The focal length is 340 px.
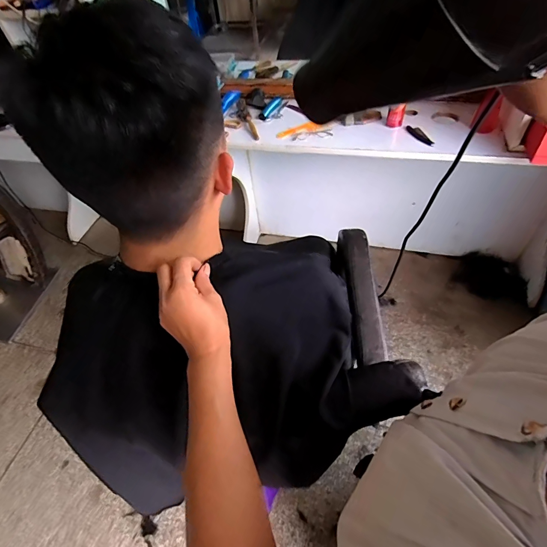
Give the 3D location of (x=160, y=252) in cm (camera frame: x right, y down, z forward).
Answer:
(-13.8, -2.5, 41.9)

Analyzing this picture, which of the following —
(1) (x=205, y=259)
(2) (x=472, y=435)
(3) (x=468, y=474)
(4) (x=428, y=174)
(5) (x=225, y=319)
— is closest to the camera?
(3) (x=468, y=474)

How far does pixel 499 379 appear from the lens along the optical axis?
25.0 centimetres

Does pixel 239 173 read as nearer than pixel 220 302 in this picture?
No

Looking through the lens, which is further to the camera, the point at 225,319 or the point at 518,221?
the point at 518,221

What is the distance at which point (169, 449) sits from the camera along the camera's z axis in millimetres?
490

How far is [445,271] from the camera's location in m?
1.66

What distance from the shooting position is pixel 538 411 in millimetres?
209

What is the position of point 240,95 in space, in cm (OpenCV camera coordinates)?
(-12.9, -70.2, 134.8)

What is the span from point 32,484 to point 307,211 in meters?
1.61

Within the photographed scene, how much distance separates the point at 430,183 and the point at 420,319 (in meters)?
0.59

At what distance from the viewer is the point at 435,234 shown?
1.65 meters

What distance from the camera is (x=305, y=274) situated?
49.3cm

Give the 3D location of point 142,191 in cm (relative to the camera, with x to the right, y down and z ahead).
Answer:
(-12.3, -7.7, 32.1)

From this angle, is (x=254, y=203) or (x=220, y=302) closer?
(x=220, y=302)

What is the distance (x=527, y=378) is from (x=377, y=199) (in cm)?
148.8

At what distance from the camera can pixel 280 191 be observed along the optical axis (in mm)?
1698

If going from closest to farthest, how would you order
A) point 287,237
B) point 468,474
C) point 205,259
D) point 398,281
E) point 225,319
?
point 468,474, point 225,319, point 205,259, point 398,281, point 287,237

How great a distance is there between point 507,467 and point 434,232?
1621mm

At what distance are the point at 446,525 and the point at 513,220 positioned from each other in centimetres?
165.8

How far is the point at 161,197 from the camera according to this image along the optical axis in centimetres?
34.0

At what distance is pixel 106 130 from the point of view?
0.28m

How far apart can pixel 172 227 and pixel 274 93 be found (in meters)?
1.18
